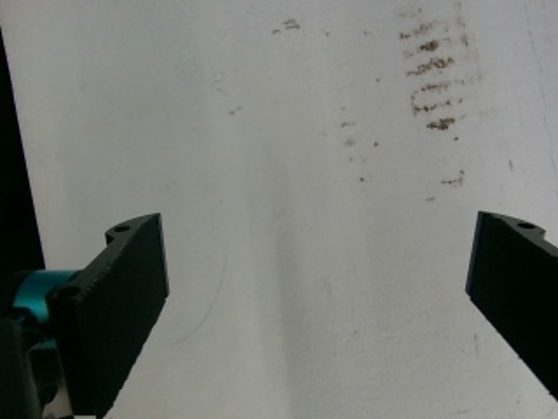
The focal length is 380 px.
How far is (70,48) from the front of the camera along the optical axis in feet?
0.696

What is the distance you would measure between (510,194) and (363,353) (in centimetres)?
12.5

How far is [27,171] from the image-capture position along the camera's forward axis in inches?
8.51

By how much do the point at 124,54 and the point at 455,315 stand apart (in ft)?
0.790

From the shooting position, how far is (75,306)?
6.2 centimetres

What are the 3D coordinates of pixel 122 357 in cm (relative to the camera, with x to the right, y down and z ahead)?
(-3.2, 3.0, 7.7)

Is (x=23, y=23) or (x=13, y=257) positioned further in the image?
(x=13, y=257)

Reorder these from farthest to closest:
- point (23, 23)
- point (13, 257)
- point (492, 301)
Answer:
point (13, 257) > point (23, 23) > point (492, 301)

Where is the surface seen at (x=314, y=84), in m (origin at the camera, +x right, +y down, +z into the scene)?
(0.020, -0.071, 0.215)

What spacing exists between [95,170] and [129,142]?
0.025m

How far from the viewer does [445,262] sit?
21.8 cm

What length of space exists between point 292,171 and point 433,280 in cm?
10.2

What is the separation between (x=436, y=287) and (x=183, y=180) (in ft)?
0.515

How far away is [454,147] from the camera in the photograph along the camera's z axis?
0.714 ft

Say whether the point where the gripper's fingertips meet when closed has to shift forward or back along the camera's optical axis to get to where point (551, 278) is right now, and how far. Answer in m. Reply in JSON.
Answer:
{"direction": "back", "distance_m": 0.036}

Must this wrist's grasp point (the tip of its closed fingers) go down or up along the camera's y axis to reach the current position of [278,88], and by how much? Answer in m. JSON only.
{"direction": "up", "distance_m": 0.077}

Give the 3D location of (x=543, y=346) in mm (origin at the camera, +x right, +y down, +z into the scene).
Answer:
(55, 29, 79)

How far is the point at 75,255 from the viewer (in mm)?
213

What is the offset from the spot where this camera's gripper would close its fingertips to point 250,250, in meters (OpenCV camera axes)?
(-0.024, 0.015, 0.103)

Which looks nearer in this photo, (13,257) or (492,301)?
(492,301)

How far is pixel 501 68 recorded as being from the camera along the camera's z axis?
8.58 inches

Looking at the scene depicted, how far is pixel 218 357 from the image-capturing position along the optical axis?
0.706 feet

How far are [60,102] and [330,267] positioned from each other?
0.590 feet

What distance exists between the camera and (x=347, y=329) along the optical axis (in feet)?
0.711

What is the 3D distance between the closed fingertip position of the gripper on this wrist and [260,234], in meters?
0.105

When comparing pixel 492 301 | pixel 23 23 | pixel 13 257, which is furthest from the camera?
pixel 13 257

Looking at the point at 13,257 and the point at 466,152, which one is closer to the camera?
the point at 466,152
